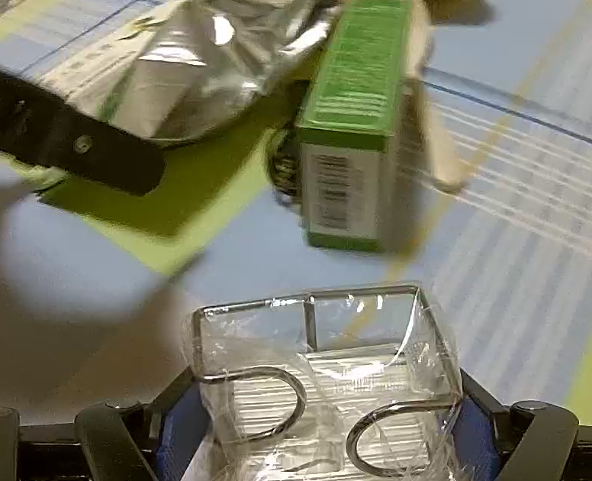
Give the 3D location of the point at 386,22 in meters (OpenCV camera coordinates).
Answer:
(0.038, -0.093, 0.230)

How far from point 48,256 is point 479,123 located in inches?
8.20

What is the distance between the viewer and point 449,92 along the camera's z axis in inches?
11.14

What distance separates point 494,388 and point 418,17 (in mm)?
221

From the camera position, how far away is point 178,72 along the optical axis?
0.23 meters

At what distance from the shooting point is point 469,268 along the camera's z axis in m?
0.21

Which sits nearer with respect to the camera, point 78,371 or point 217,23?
point 78,371

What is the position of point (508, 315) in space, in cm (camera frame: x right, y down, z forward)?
(7.5, 2.7, 19.1)

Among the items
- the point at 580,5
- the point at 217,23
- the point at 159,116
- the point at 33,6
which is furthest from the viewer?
the point at 33,6

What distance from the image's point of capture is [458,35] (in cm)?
32.1

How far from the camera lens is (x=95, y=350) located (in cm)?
19.5

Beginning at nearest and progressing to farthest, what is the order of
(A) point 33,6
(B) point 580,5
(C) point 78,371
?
(C) point 78,371 < (B) point 580,5 < (A) point 33,6

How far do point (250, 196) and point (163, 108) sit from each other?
5.2 centimetres

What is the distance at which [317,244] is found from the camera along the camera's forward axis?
0.721 ft

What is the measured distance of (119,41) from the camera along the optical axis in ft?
0.98

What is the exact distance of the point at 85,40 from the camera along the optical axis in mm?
362

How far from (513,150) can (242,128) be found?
0.13m

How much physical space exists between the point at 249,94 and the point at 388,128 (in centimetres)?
9.6

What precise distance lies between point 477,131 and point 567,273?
3.53 inches

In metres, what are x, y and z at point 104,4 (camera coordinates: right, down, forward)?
(-0.150, -0.182, 0.400)

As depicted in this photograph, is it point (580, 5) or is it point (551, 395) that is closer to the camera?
point (551, 395)

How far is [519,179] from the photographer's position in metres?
0.24

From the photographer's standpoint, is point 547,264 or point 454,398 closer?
point 454,398
